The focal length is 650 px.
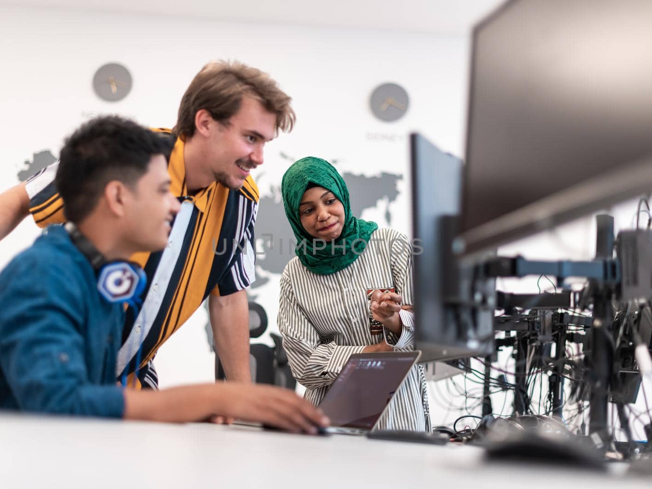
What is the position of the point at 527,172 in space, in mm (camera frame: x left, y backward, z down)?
(-313, -1013, -113)

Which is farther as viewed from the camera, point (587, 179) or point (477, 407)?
point (477, 407)

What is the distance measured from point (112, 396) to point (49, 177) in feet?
2.86

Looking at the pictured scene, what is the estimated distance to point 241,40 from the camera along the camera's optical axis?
4.98 meters

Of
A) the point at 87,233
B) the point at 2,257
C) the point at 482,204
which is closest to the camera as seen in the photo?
the point at 482,204

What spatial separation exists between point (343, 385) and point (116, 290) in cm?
62

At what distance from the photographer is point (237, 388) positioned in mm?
1067

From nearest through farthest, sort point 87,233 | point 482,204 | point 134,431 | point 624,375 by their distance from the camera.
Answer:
point 134,431 → point 482,204 → point 87,233 → point 624,375

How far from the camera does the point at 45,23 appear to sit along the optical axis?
4.78 metres

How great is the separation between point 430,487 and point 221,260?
1.47 meters

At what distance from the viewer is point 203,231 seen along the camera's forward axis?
1877 millimetres

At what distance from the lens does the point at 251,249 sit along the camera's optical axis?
214 cm

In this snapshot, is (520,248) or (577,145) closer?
(577,145)

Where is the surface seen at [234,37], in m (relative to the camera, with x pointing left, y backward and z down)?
(0.70, -4.97, -1.59)

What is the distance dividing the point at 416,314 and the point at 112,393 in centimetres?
58

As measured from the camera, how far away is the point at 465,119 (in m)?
1.15

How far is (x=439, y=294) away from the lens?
129 centimetres

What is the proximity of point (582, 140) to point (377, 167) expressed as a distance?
162 inches

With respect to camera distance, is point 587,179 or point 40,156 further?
point 40,156

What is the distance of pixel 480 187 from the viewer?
109 cm

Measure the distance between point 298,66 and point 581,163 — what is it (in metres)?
4.30

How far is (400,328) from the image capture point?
6.69ft

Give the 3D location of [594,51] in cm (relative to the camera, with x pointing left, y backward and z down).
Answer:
(-38, -92, -27)
